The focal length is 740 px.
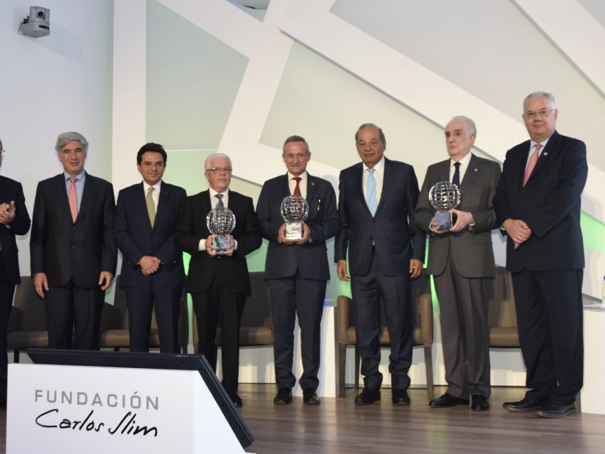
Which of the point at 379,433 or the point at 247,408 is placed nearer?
the point at 379,433

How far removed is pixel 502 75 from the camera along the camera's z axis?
5652 mm

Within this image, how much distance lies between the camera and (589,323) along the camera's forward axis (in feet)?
14.1

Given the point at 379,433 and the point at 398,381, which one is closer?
the point at 379,433

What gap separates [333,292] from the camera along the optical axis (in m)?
6.15

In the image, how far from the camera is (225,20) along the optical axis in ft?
21.3

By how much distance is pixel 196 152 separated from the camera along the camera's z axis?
650cm

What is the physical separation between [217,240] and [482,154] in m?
2.31

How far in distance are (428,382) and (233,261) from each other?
1566 mm

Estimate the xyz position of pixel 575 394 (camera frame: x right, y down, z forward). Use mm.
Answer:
(1515, 928, 4144)

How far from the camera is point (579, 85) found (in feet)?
17.9

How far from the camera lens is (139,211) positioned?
4789 mm

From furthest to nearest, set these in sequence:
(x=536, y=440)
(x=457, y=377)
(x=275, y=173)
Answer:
(x=275, y=173) → (x=457, y=377) → (x=536, y=440)

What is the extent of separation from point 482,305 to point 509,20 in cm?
240

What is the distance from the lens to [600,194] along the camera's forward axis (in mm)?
5316

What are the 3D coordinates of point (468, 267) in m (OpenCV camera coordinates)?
(0.99, 0.24, 4.45)

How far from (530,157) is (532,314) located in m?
0.92

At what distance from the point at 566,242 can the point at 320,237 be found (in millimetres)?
1468

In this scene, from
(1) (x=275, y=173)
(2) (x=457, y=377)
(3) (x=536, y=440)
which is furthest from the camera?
(1) (x=275, y=173)

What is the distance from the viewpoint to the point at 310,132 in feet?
20.3

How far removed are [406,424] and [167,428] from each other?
1.87m

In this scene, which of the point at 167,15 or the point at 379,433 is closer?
the point at 379,433

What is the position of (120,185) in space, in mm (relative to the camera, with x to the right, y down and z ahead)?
(-1606, -370, 6521)
